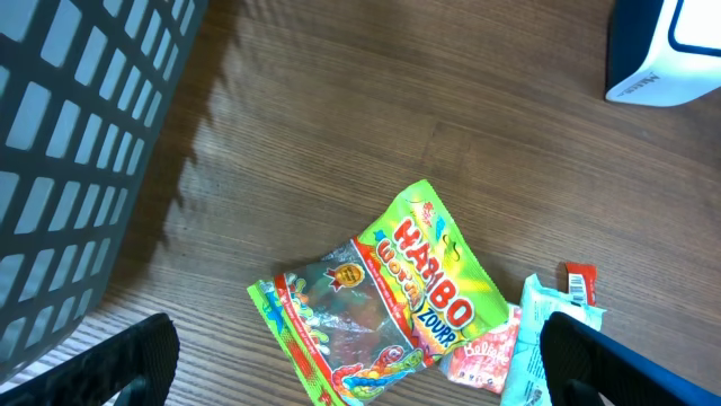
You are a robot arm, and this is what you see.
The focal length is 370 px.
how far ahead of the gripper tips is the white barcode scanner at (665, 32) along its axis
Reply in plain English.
In the gripper's forward direction, the gap from the tips to the white barcode scanner at (665, 32) measures 26.1 cm.
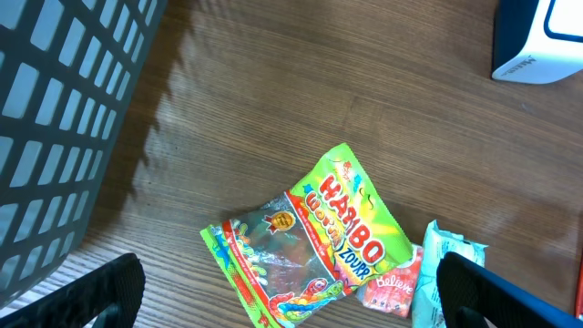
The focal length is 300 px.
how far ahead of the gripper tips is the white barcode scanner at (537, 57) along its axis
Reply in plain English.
In the gripper's forward direction, the gap from the tips to the white barcode scanner at (537, 57) measures 25.9 cm.
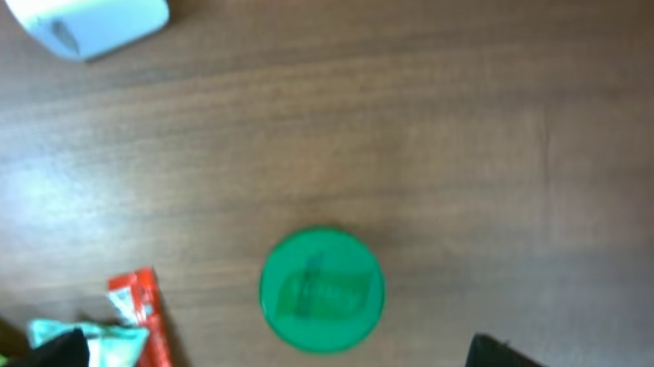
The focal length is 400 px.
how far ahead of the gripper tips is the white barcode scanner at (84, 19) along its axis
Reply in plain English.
In the gripper's forward direction, the gap from the tips to the white barcode scanner at (84, 19) measures 21.4 cm.
